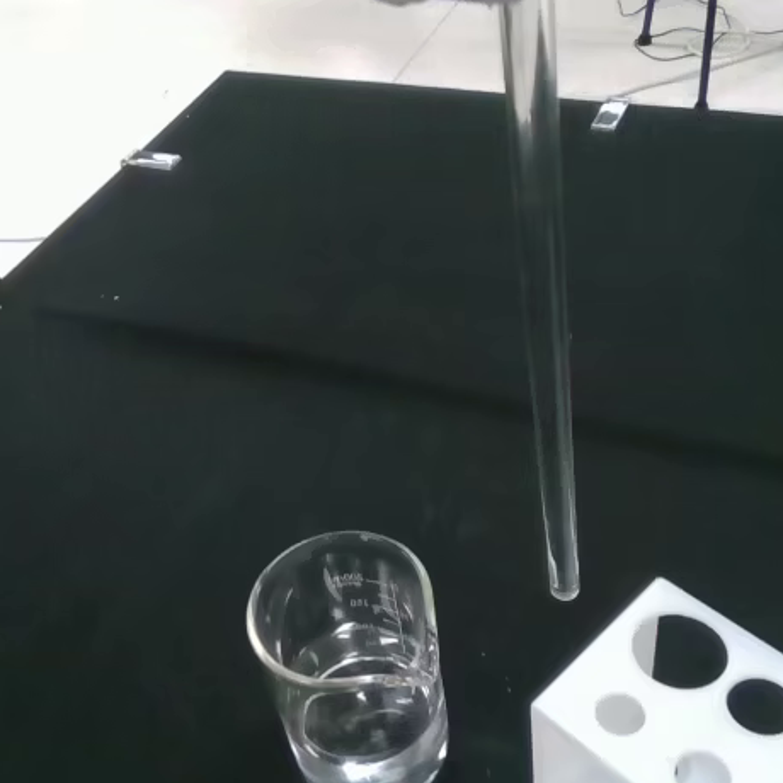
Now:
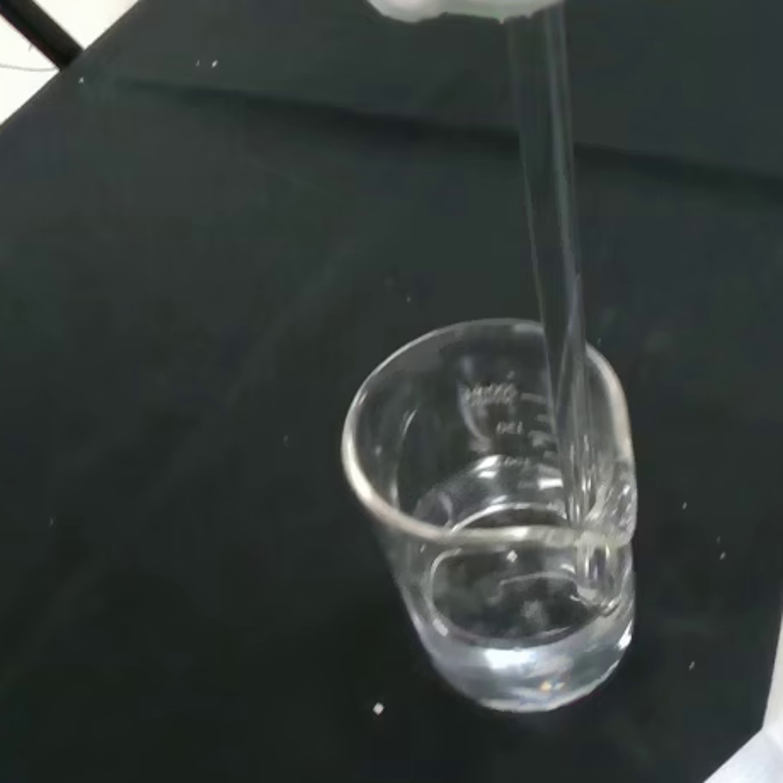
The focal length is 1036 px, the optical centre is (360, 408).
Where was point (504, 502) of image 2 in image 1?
[356, 656]
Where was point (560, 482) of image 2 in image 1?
[395, 640]
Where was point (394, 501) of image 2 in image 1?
[278, 657]
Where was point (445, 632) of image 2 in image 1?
[314, 753]
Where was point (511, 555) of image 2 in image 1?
[361, 695]
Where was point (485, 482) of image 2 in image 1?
[342, 642]
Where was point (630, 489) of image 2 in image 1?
[434, 646]
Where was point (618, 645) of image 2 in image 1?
[437, 759]
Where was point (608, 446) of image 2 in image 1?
[421, 615]
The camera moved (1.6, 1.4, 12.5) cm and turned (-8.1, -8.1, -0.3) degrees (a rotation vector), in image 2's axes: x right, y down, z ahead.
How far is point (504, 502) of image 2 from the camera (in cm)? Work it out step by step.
In image 1: (356, 656)
Lens distortion: small
With the camera's turn undone = (356, 656) rotated by (8.1, 8.1, 0.3) degrees = (501, 507)
Parallax in y = 507 - 502 = 5 px, too small to triangulate
Estimated depth ~ 31.3 cm
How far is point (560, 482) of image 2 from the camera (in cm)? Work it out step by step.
In image 1: (395, 640)
Lens distortion: small
With the camera's turn undone = (395, 640) rotated by (8.1, 8.1, 0.3) degrees = (540, 493)
Parallax in x = 540 - 560 = -20 px
Pixels from centre = 540 - 360 = 180 px
Depth = (focal length * move right - pixels from centre * move ahead) / parallax = (1036 * 1.6 - 180 * 12.5) / (-20) = (1657.6 - 2250) / (-20) = -592.4 / (-20) = 29.6 cm
